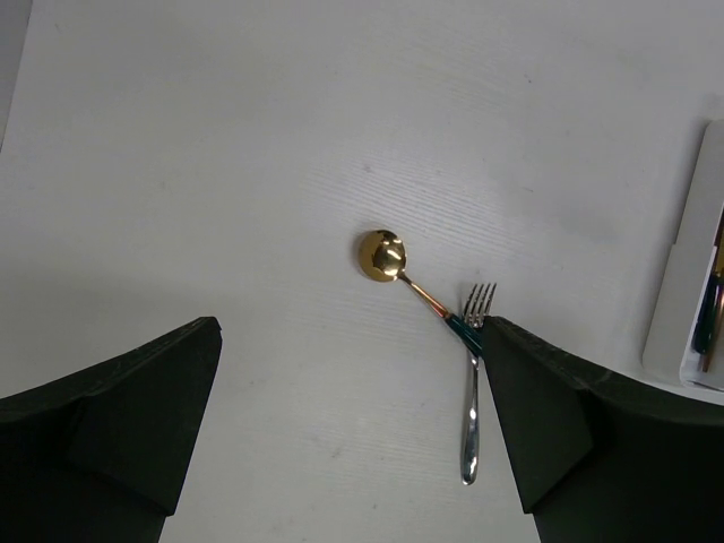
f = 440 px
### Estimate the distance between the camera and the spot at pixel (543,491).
4.0 inches.

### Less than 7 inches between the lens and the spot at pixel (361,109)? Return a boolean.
False

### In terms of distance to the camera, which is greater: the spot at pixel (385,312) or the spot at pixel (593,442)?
The spot at pixel (385,312).

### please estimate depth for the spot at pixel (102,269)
12.4 inches.

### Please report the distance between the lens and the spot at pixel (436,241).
14.9 inches.

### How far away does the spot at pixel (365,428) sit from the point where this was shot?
14.9 inches.

